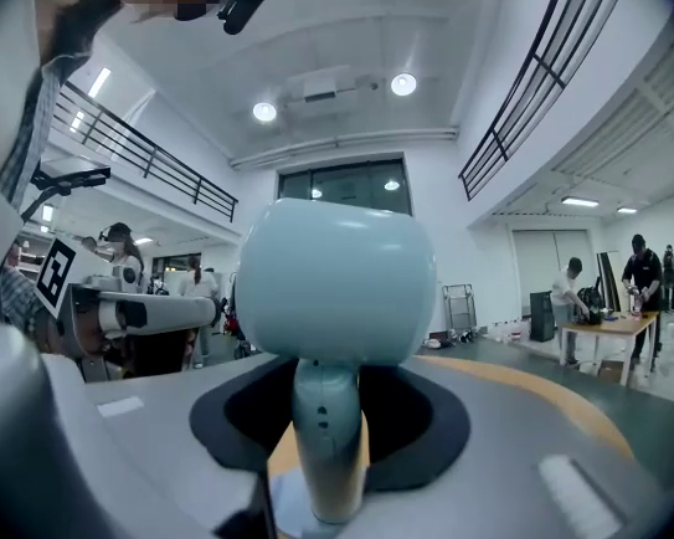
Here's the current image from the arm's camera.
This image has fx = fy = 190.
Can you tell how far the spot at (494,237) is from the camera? 2.9 m
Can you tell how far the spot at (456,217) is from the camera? 3.1 m
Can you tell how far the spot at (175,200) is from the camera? 2.3 m
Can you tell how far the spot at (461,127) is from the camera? 2.8 m
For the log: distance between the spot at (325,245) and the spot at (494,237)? 4.1 m
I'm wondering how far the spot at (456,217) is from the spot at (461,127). 1.9 m
